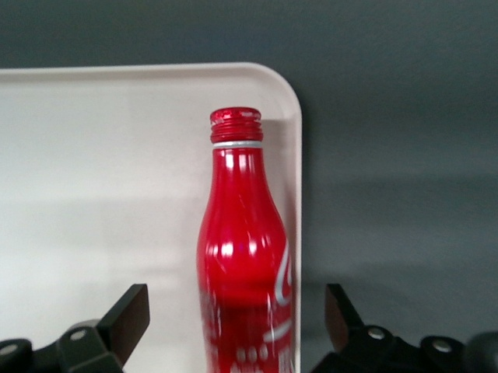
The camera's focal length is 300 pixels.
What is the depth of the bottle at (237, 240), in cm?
16.0
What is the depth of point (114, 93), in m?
0.194
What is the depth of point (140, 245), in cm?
19.7
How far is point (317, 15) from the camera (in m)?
0.185
